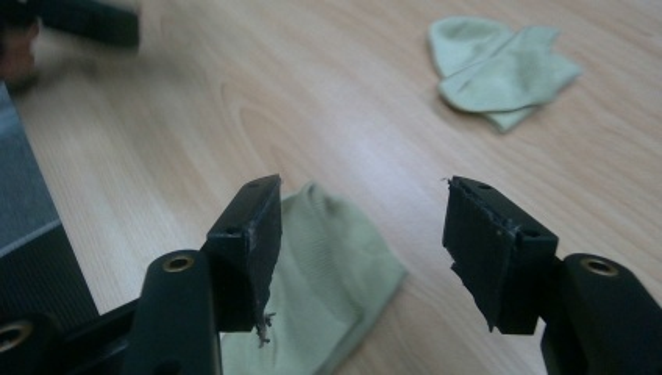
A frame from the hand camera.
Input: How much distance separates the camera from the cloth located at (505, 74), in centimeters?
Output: 22.6
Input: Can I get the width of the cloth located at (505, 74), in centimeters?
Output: 9.0
